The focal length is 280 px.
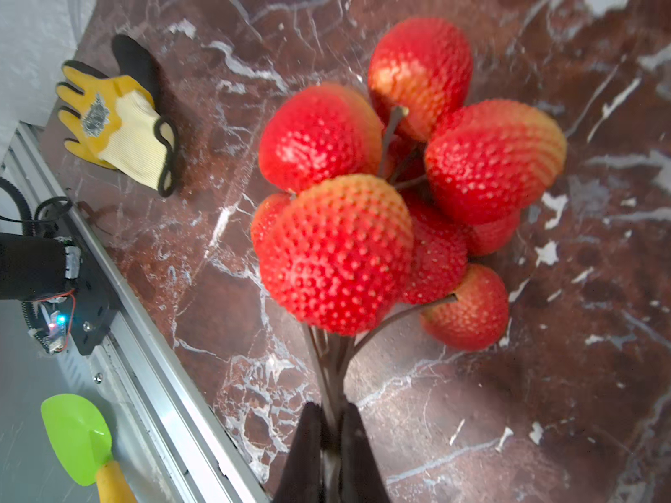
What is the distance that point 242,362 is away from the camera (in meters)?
0.21

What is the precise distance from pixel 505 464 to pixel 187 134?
333 mm

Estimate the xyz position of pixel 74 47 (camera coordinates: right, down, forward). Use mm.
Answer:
(-425, -310, 448)

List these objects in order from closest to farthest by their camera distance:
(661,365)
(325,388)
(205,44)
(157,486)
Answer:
(325,388), (661,365), (157,486), (205,44)

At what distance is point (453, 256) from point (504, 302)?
1.38 inches

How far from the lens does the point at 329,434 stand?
0.264 ft

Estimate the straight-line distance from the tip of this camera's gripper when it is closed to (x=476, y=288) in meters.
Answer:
0.08

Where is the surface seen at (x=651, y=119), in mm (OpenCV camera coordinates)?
(146, -57, 137)

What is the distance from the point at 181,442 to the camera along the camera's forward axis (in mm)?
230

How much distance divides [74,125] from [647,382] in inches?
19.77

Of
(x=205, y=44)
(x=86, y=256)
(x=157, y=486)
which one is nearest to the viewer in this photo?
(x=157, y=486)

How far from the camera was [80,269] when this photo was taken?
0.30 m

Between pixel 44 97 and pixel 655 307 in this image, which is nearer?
pixel 655 307

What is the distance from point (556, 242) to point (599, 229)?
0.02m

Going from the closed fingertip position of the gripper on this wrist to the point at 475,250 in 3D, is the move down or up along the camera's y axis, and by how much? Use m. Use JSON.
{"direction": "up", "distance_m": 0.051}

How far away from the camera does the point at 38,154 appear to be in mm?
406

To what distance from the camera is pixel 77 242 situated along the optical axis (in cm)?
31.6

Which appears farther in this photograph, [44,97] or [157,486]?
[44,97]

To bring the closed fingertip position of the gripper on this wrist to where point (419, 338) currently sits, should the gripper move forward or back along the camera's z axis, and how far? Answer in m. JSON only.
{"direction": "forward", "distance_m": 0.072}

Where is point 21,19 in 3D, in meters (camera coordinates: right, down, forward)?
(-0.455, -0.315, 0.398)

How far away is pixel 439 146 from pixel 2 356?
0.60 meters

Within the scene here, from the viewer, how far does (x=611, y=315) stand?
0.14 metres

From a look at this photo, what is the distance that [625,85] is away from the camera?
0.14 meters

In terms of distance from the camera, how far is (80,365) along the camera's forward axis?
11.69 inches

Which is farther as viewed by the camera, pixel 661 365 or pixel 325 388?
pixel 661 365

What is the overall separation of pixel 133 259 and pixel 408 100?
304 millimetres

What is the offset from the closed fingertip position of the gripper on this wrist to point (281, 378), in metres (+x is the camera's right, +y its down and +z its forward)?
(-0.034, 0.034, 0.106)
